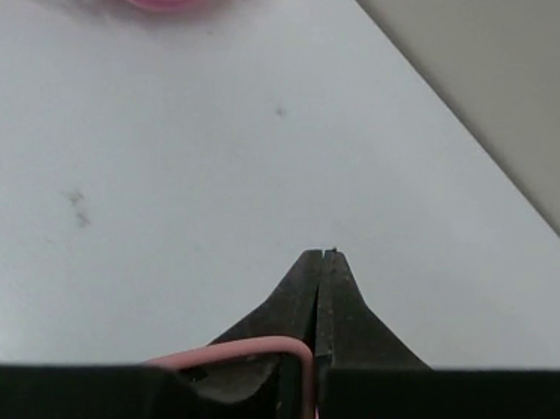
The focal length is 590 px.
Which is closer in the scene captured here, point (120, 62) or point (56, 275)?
point (56, 275)

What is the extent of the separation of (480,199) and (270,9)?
0.245 meters

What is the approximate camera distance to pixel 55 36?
1.383 ft

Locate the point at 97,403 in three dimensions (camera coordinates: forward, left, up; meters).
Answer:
(0.034, 0.010, -0.011)

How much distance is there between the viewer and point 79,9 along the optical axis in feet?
1.425

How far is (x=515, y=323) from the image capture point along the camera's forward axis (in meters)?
0.484

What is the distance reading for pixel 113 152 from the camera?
0.411 meters

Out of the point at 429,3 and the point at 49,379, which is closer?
the point at 49,379

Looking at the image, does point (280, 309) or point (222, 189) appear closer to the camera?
point (280, 309)

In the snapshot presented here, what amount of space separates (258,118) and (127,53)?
105 millimetres

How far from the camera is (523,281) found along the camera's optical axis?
501 mm

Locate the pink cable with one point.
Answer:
(245, 353)

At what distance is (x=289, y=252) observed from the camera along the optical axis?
0.432 meters

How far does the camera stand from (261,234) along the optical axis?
43.0 centimetres

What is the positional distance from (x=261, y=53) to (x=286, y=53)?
2.1cm

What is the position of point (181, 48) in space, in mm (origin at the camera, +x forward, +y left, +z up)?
(454, 73, 122)

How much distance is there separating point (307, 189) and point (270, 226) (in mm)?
44

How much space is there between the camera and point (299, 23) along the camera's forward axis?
1.646ft
